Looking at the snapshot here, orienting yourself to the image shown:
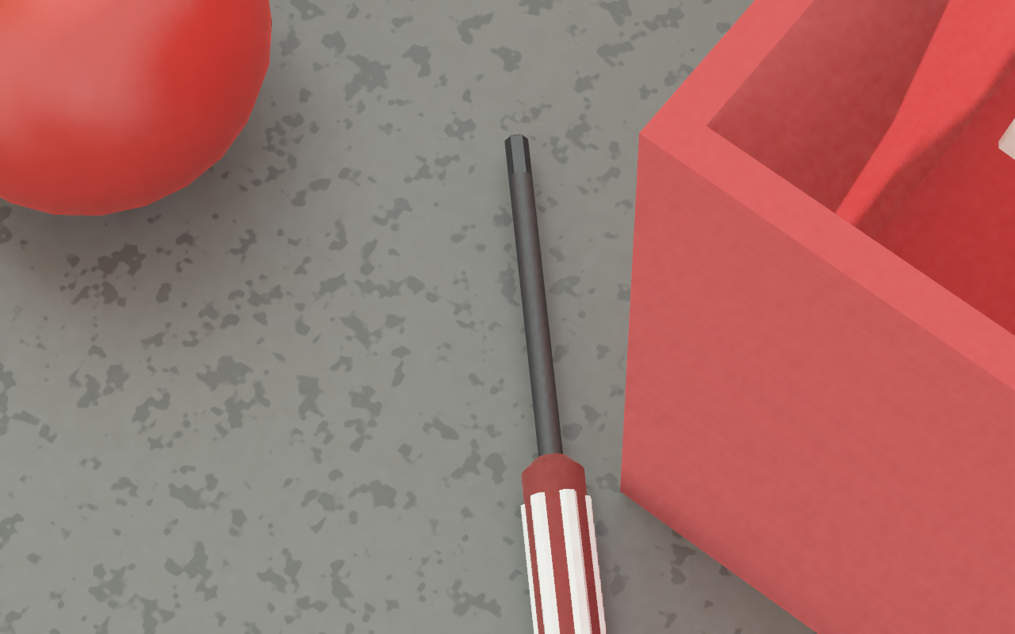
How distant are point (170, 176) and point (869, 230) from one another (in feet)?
0.516

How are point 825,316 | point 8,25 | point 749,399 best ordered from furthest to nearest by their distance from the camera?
point 8,25
point 749,399
point 825,316

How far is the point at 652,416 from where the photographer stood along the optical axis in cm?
72.1

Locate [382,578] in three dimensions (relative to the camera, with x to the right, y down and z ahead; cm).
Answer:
(-2.7, 5.7, 76.2)

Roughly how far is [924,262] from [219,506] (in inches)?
6.64

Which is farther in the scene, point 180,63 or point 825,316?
point 180,63

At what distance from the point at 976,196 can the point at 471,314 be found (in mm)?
119

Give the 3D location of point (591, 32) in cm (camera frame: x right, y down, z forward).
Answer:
(2.0, -6.7, 81.9)

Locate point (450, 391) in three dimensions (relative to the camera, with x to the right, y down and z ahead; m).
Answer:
(-0.013, 0.017, 0.781)

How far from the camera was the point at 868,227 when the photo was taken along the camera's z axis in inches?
30.74

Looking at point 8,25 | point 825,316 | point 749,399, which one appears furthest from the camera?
point 8,25

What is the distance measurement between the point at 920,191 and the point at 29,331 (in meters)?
0.206

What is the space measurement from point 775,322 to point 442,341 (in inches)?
6.26

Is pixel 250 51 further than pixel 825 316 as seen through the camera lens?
Yes

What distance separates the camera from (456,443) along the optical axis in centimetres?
77.5

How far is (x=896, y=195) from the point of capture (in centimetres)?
78.5

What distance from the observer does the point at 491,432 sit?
0.776 meters

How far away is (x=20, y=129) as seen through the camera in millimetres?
744

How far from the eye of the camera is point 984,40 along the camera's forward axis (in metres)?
0.766

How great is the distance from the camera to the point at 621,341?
0.785 m

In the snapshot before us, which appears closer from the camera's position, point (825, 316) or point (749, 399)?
point (825, 316)

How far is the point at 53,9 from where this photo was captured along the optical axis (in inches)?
28.98
